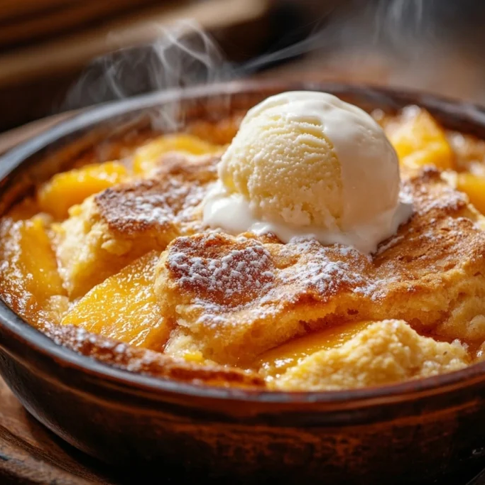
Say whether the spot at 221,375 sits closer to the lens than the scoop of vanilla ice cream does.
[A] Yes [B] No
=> A
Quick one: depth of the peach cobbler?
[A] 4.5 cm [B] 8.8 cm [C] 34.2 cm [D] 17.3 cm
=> C
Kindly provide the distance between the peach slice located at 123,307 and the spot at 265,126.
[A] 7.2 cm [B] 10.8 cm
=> A
